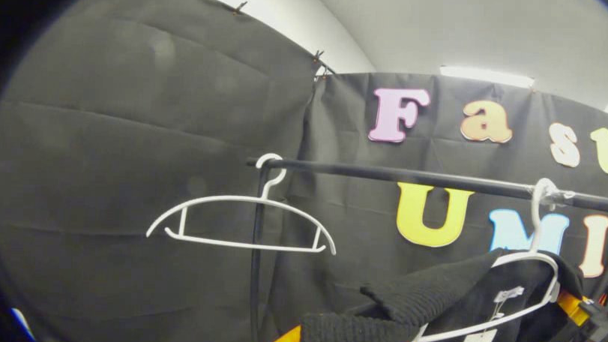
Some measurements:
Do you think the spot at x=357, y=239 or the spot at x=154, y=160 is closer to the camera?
spot at x=154, y=160
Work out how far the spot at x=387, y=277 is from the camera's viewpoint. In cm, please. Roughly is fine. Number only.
84
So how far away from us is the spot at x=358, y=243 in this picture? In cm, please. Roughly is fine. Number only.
96
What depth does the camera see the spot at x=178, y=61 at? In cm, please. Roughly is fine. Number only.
82
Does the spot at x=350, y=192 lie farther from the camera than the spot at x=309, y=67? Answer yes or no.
no
